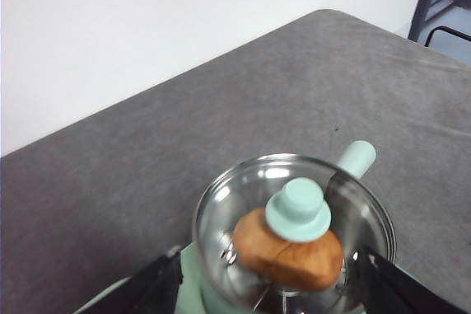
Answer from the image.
- How far forward, along the gripper's axis, is the mint-green knob near (297,211) from the tips of the jaws (metres)?
- 0.134 m.
- Is the pointing axis of your fingers within 0.02 m of the mint-green knob near (297,211)? Yes or no?
- No.
